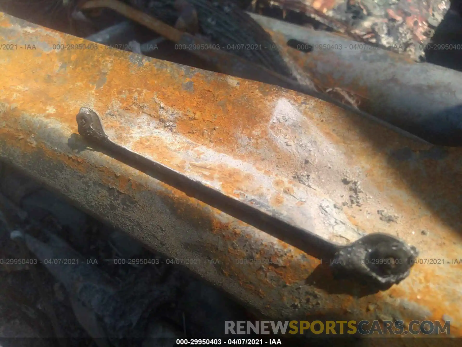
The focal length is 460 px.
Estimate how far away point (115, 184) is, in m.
0.338
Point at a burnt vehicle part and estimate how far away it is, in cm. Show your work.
Pixel: (270, 218)
Endpoints: (78, 130), (406, 276)
Size in pixels = √((406 − 78)² + (276 − 130)²) = 359 px
Physical size ≈ 23.0 cm
Distance from the camera = focal length × physical size ÷ size in pixels = 460 × 23.0 ÷ 359 = 29.5 cm
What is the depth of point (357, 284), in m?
0.281
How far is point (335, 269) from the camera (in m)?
0.281
